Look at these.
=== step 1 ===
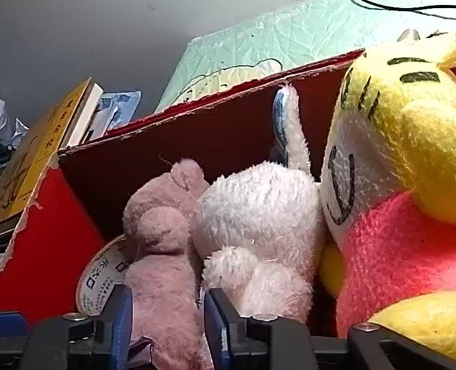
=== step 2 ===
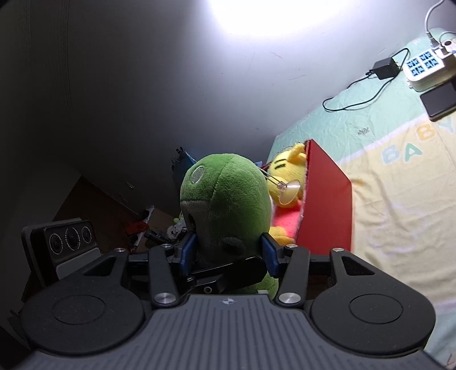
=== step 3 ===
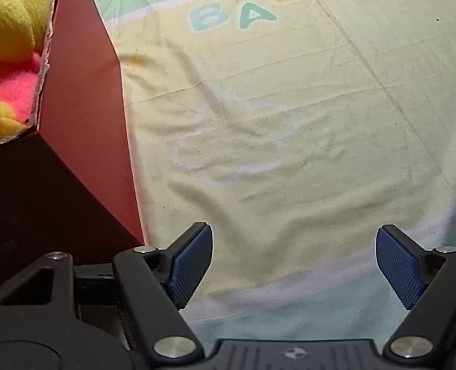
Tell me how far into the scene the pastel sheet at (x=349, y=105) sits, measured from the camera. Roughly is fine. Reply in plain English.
The camera is 29 centimetres from the pastel sheet at (x=349, y=105).
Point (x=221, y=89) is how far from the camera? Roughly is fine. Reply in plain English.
Around 32 centimetres.
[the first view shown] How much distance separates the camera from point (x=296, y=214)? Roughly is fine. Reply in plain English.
That's 23 centimetres.
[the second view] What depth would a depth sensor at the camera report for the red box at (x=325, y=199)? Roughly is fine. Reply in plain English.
I'd say 28 centimetres.
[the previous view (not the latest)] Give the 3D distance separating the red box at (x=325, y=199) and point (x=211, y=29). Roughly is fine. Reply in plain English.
Approximately 62 centimetres.
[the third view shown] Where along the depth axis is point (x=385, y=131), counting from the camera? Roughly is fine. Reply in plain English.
Approximately 27 centimetres.
